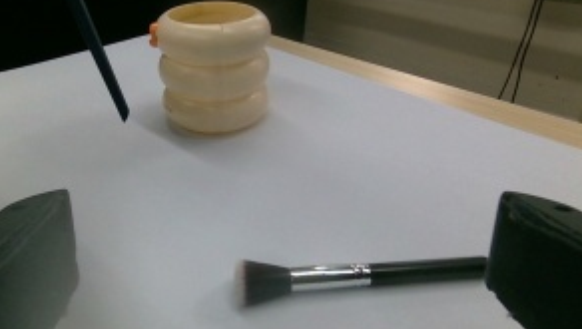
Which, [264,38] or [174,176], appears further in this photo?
[264,38]

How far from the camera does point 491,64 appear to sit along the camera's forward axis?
1.457 m

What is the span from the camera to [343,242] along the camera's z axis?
283mm

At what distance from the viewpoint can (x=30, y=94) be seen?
0.458m

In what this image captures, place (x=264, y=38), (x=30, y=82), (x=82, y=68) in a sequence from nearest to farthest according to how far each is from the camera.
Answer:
(x=264, y=38), (x=30, y=82), (x=82, y=68)

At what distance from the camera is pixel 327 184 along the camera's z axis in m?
0.336

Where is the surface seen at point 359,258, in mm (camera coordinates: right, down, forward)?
(42, 58, 272)

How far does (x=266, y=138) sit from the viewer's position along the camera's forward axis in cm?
39.1

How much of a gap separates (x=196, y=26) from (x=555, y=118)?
1.265 ft

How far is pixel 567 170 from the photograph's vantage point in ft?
1.192

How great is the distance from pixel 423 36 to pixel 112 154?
4.580 feet

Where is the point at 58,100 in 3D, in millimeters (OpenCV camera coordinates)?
(-253, -70, 447)

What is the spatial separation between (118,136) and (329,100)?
0.216 metres

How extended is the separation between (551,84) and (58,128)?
141.8 cm

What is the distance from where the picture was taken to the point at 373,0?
5.260 ft

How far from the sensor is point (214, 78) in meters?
0.360

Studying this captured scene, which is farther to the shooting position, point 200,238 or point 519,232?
point 200,238

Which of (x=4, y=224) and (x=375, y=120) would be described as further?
(x=375, y=120)

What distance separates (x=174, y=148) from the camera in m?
0.373

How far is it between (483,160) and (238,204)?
206 millimetres

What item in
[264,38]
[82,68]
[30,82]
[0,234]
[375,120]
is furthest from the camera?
[82,68]

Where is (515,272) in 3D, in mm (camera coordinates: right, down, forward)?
(41, 20, 83)

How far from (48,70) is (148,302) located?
0.415 metres
